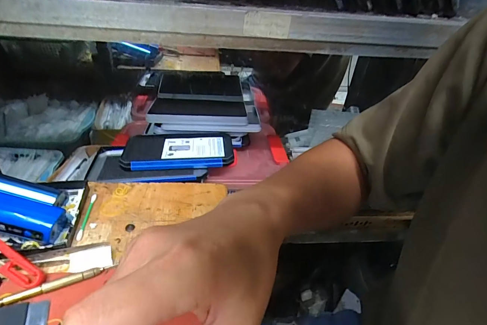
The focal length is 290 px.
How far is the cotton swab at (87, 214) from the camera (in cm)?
35.8
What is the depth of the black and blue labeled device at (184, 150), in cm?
49.4
